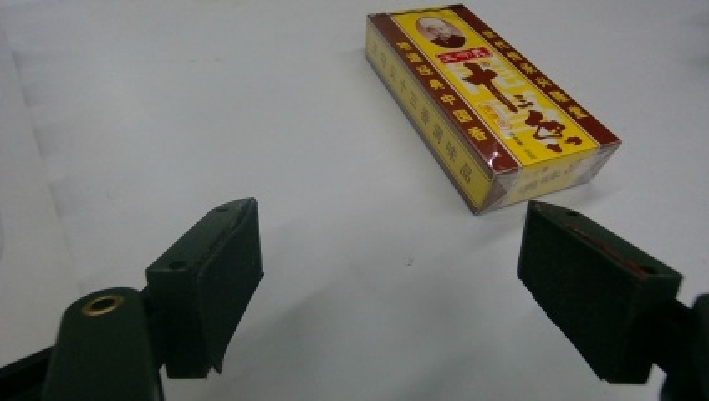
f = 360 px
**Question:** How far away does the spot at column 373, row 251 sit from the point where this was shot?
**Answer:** Maybe 129 millimeters.

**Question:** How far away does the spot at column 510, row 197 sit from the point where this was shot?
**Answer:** Maybe 138 millimeters.

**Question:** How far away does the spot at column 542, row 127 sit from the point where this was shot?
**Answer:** Maybe 137 millimeters.

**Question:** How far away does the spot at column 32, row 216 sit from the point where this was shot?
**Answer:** Maybe 130 millimeters.

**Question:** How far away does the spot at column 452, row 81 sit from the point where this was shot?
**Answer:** Maybe 154 millimeters.

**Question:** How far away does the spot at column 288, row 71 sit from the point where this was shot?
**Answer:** Maybe 195 millimeters.

